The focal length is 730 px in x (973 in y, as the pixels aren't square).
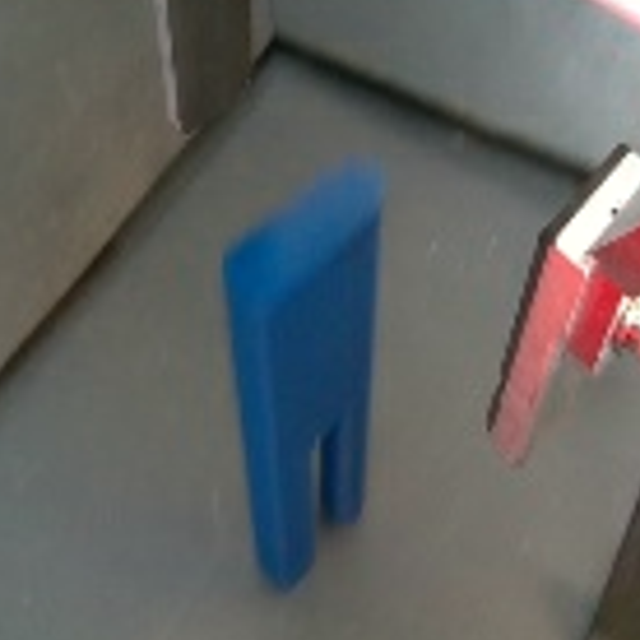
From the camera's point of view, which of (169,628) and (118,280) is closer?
(169,628)

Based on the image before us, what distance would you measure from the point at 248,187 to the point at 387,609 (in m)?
0.158

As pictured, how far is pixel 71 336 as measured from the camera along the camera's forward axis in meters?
0.278

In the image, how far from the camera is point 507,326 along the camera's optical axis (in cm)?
27.8

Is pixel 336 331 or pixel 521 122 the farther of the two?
pixel 521 122

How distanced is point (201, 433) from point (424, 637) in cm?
9.3

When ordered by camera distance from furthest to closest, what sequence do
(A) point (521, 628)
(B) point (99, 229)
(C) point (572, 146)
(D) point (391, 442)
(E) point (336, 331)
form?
(C) point (572, 146) → (B) point (99, 229) → (D) point (391, 442) → (A) point (521, 628) → (E) point (336, 331)

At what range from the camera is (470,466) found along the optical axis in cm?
24.6

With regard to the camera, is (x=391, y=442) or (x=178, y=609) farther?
(x=391, y=442)

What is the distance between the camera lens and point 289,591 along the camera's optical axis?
0.223 m

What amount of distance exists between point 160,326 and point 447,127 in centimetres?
15.2

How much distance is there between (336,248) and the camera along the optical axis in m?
0.159

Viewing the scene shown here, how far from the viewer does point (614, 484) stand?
24.2 cm

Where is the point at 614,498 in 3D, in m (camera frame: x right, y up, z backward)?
(0.097, -0.044, -0.240)

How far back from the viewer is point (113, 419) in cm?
25.7

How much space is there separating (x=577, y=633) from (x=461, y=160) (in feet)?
0.551

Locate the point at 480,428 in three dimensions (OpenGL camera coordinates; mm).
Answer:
(56, -29, -254)

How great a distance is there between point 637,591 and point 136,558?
0.151m

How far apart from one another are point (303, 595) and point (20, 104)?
17.4 cm

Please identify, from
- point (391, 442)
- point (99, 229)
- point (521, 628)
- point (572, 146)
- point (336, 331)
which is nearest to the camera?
point (336, 331)

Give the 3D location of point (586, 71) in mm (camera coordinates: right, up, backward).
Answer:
(111, 77, -311)

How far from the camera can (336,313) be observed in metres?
0.170

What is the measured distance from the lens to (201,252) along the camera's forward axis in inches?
11.80
